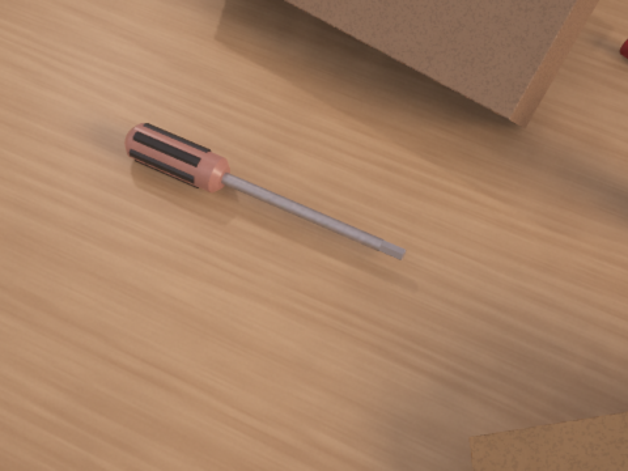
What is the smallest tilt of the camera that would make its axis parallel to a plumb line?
35°
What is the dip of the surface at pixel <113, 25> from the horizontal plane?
0°
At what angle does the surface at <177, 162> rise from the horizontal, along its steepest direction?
52°
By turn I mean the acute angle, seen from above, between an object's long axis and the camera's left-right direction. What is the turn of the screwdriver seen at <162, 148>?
27°
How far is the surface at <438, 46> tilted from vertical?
46°
